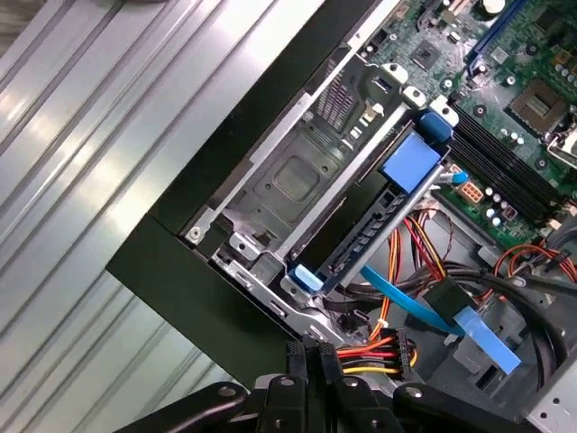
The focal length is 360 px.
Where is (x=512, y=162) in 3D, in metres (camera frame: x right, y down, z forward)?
(0.204, -0.053, 0.322)

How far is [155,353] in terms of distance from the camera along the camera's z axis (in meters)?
0.352

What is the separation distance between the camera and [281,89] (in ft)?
0.568

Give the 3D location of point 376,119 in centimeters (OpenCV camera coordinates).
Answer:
(5.9, -6.8, 23.7)

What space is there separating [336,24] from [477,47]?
21.9 cm

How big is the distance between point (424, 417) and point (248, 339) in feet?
0.319

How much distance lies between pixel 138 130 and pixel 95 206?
0.285 ft

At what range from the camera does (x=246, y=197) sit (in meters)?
0.343

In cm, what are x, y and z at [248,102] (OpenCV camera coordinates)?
(-1.9, -5.8, 17.3)

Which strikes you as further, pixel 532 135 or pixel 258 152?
pixel 532 135

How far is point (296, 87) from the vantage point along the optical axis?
17.3 centimetres

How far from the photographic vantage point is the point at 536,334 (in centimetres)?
24.4

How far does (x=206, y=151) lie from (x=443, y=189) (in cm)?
24.3

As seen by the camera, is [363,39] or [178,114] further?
[178,114]

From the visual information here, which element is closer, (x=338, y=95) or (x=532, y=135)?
(x=338, y=95)

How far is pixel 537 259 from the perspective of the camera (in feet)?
1.033

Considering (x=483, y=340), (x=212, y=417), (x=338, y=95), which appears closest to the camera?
(x=212, y=417)

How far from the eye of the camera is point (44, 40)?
349 millimetres

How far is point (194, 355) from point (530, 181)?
0.358 m

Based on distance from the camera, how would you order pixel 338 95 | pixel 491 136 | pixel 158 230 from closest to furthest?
pixel 158 230 < pixel 338 95 < pixel 491 136

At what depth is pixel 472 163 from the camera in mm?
323

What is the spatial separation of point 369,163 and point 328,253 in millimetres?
54

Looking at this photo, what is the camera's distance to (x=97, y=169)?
0.352 metres
